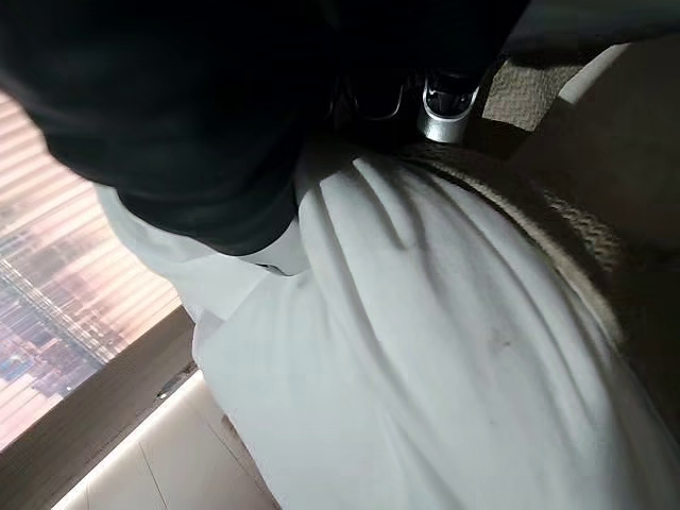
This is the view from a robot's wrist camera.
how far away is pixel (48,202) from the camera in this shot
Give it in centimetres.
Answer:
102.5 centimetres
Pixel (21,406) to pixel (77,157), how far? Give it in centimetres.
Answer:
138.6 centimetres
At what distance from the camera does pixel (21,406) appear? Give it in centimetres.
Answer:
105.4 centimetres
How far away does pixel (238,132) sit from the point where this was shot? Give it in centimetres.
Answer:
8.7 centimetres
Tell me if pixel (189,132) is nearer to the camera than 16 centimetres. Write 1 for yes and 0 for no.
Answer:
1
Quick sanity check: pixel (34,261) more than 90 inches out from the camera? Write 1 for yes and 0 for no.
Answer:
0
